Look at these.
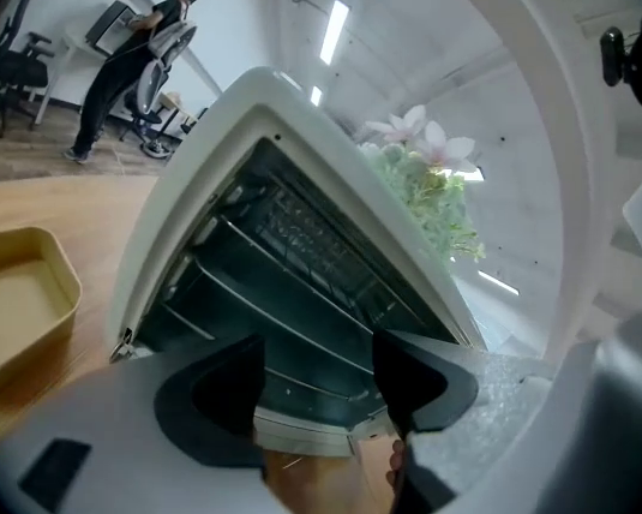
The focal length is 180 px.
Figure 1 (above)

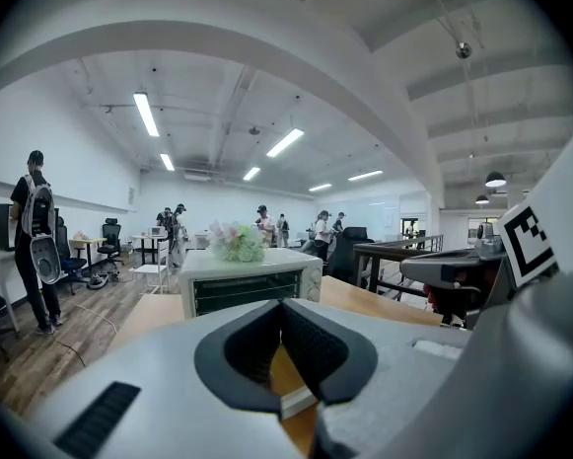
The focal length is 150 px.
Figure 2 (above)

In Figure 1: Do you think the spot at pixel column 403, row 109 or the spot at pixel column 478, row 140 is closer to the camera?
That's the spot at pixel column 478, row 140.
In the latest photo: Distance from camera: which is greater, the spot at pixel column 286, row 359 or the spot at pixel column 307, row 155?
The spot at pixel column 307, row 155 is deeper.
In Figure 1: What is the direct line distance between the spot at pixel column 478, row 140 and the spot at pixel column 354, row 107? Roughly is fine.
approx 9 feet
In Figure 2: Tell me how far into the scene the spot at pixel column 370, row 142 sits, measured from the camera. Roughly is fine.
Maybe 12 feet.
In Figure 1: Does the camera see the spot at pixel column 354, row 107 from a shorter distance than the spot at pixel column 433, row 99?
No.
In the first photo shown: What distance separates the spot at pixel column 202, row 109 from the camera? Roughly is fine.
8 feet from the camera.
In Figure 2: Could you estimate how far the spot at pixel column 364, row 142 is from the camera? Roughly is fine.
12 feet or so.
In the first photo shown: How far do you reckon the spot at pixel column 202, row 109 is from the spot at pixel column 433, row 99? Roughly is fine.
roughly 14 feet
